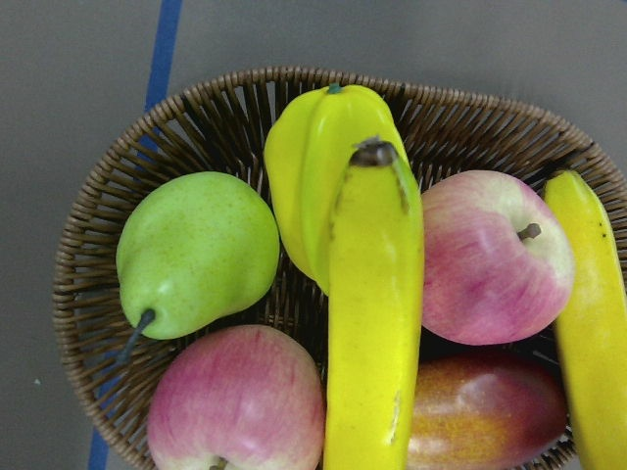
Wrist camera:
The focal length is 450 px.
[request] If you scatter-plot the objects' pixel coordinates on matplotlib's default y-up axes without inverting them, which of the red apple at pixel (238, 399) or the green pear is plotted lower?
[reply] the green pear
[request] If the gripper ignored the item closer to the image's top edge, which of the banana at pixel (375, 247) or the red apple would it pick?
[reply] the red apple
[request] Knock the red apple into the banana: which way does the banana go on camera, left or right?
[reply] right
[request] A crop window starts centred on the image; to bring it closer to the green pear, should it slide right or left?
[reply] left
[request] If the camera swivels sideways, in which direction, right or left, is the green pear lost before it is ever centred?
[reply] right
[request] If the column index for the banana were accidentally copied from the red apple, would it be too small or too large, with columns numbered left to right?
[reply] too small
